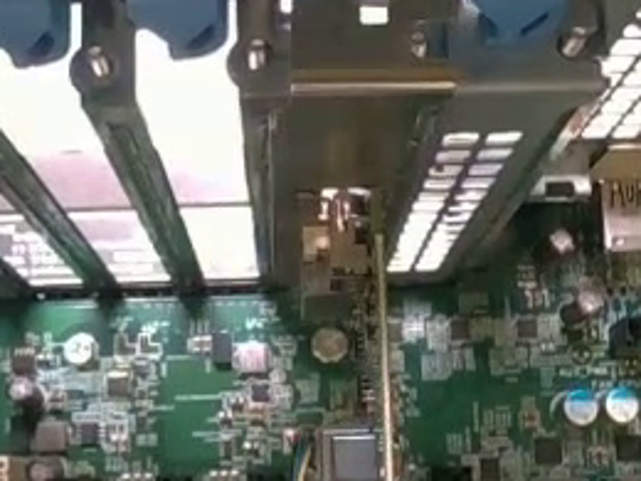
In this picture, how far from the camera is the surface at 634,442?
Answer: 22.3cm
Give me the range from the camera to the surface at 8,339.
Answer: 22.5cm
Please compare the surface at 607,289 and the surface at 361,156 and say which is nearer to the camera.
Answer: The surface at 361,156
Compute the depth of the surface at 134,30 in camera coordinates.
Answer: 12.7cm
The surface at 516,472 is further than the surface at 119,119 by how much?
Answer: 8.8cm
